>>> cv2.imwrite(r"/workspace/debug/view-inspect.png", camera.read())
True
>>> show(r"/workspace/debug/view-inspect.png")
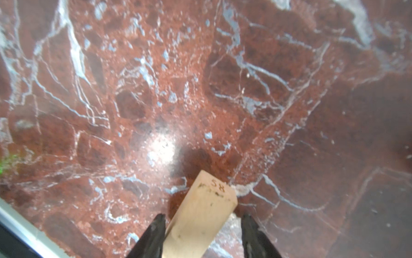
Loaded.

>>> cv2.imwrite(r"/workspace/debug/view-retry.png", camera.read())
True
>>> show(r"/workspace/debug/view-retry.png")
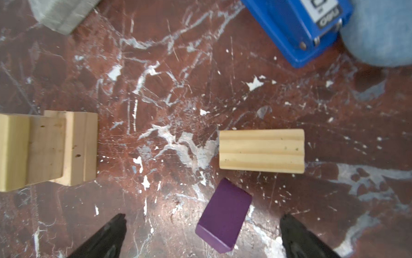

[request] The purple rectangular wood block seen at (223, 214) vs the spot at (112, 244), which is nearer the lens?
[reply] the spot at (112, 244)
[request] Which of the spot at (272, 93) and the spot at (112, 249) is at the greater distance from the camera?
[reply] the spot at (272, 93)
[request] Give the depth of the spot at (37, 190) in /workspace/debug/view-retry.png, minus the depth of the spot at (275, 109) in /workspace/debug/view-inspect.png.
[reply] 5.2 inches
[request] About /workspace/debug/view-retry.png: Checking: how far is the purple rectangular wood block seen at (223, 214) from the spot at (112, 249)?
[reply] 3.0 inches
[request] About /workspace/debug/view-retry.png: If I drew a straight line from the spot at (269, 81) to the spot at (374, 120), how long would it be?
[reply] 2.9 inches
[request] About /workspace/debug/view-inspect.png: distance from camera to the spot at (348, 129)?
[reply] 3.6 inches
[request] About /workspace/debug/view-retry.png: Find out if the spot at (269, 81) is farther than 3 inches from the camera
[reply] yes
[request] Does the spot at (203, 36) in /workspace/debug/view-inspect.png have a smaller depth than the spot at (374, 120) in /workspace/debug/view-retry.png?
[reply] yes
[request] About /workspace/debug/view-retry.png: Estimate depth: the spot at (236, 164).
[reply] 4.8 inches
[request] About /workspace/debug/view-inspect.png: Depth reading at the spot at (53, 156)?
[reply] 4.0 inches
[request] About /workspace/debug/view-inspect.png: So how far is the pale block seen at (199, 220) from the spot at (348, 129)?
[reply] 3.8 inches
